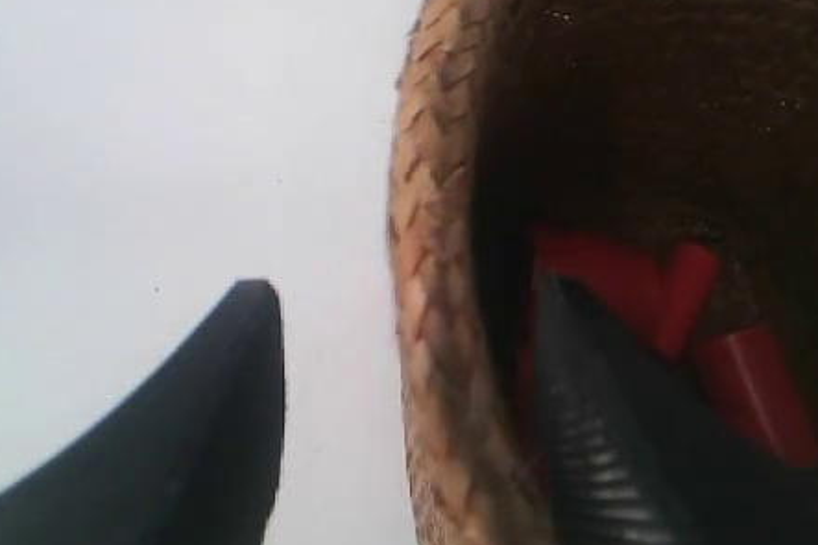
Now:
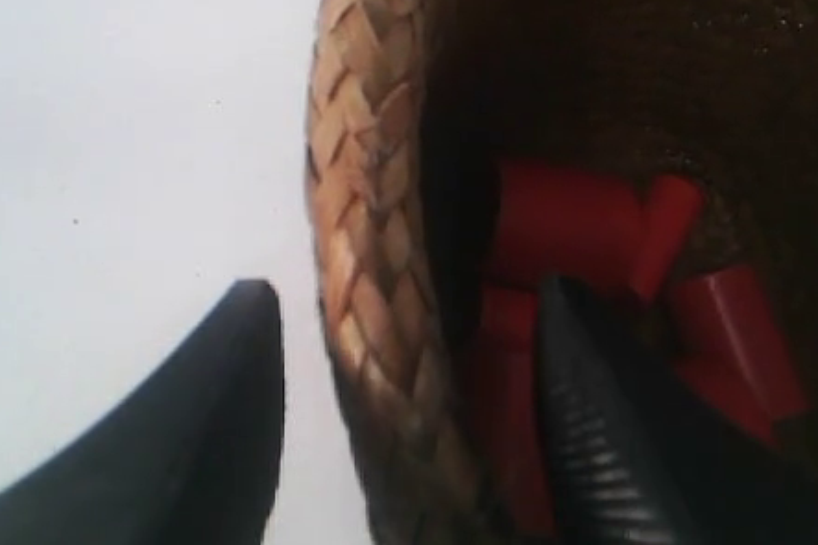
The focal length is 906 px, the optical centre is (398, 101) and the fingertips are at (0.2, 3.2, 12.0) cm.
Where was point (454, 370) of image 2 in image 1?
[497, 379]
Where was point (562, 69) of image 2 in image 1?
[591, 149]
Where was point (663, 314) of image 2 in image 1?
[688, 373]
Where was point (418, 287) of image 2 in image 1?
[469, 319]
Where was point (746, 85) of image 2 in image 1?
[754, 160]
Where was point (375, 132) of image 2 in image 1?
[440, 203]
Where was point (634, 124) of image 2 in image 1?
[656, 196]
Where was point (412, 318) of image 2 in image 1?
[466, 342]
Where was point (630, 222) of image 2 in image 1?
[652, 286]
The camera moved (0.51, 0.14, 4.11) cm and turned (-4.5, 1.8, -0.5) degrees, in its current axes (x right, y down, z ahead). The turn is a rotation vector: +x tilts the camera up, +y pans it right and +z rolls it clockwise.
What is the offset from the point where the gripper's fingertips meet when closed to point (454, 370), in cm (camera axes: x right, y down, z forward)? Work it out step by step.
Same point in image 1: (497, 379)
Lens distortion: small
Without the rotation = (497, 379) rotated by (4.5, -1.8, 0.5) degrees = (464, 303)
Parallax in y = 303 − 370 = -67 px
Pixels from centre = 303 − 101 = 202 px
Depth = (focal length × move down − pixels from centre × move ahead) / parallax = (906 × 0.14 − 202 × 4.11) / (-67) = (126.84 − 830.22) / (-67) = -703.38 / (-67) = 10.5 cm
Right of the camera = (x − centre x) × depth / focal length = (454 − 398) × 10.5 / 906 = 0.6 cm
Down from the camera = (y − centre y) × depth / focal length = (370 − 101) × 10.5 / 906 = 3.1 cm
Offset = (right, down, depth) − fingertips = (0.6, 3.1, 10.5) − (0.2, 3.2, 12.0) = (0.4, -0.1, -1.5) cm
Between the fingers? yes
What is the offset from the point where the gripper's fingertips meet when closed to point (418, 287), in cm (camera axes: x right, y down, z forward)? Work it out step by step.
Same point in image 1: (469, 319)
Lens distortion: small
Without the rotation = (469, 319) rotated by (4.5, -1.8, 0.5) degrees = (438, 245)
Parallax in y = 245 − 287 = -42 px
Pixels from centre = 245 − 101 = 144 px
Depth = (focal length × move down − pixels from centre × move ahead) / parallax = (906 × 0.14 − 144 × 4.11) / (-42) = (126.84 − 591.84) / (-42) = -465 / (-42) = 11.1 cm
Right of the camera = (x − centre x) × depth / focal length = (418 − 398) × 11.1 / 906 = 0.2 cm
Down from the camera = (y − centre y) × depth / focal length = (287 − 101) × 11.1 / 906 = 2.3 cm
Offset = (right, down, depth) − fingertips = (0.2, 2.3, 11.1) − (0.2, 3.2, 12.0) = (0.0, -0.9, -0.9) cm
Between the fingers? maybe
